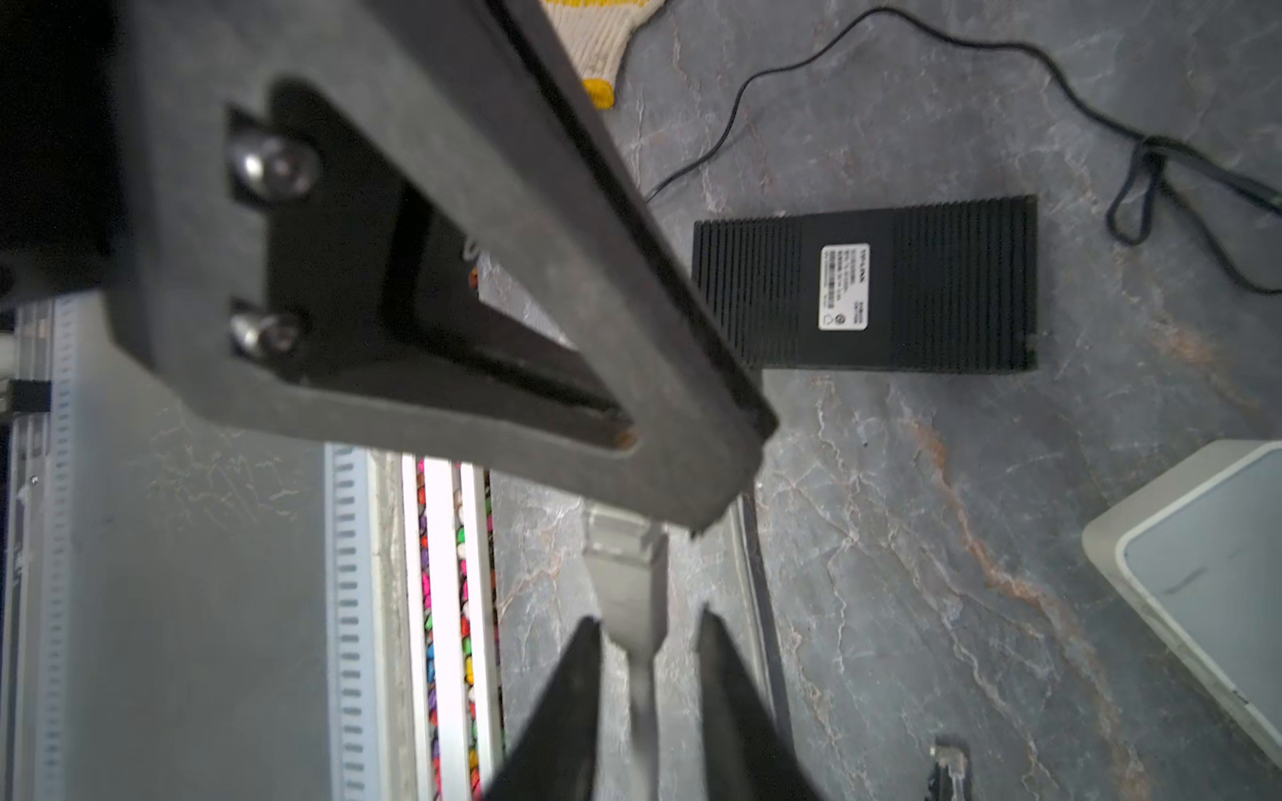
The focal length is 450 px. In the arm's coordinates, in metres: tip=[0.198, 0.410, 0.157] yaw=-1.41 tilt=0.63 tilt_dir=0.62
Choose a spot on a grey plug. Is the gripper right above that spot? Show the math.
Grey plug: pixel (625, 576)
Where the gripper would land: (643, 641)
Gap right in the image ≈ 0.003 m
Gap up in the image ≈ 0.018 m
Image right, in the arm's axes = (cos(yaw), sin(yaw)) = (cos(-1.41), sin(-1.41)) = (0.160, -0.987)
Image up, in the arm's axes = (-sin(yaw), cos(yaw)) = (0.987, 0.160)
Move = gap right × image right + gap up × image up = 0.003 × (0.160, -0.987) + 0.018 × (0.987, 0.160) = (0.018, 0.000) m
New position = tip + move = (0.198, 0.410) + (0.018, 0.000) = (0.216, 0.410) m
Distance to move = √(0.018² + 0.000²) = 0.018 m
Lined up (within 0.02 m)? 0.018 < 0.02, so yes
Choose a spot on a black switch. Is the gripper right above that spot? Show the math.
Black switch: pixel (867, 284)
Where the gripper would land: (643, 641)
Gap right in the image ≈ 0.065 m
Gap up in the image ≈ 0.100 m
Image right, in the arm's axes = (cos(yaw), sin(yaw)) = (cos(-1.41), sin(-1.41)) = (0.160, -0.987)
Image up, in the arm's axes = (-sin(yaw), cos(yaw)) = (0.987, 0.160)
Move = gap right × image right + gap up × image up = 0.065 × (0.160, -0.987) + 0.100 × (0.987, 0.160) = (0.109, -0.048) m
New position = tip + move = (0.198, 0.410) + (0.109, -0.048) = (0.307, 0.362) m
Distance to move = √(0.109² + (-0.048)²) = 0.119 m
Lined up (within 0.02 m)? 0.119 ≥ 0.02, so no
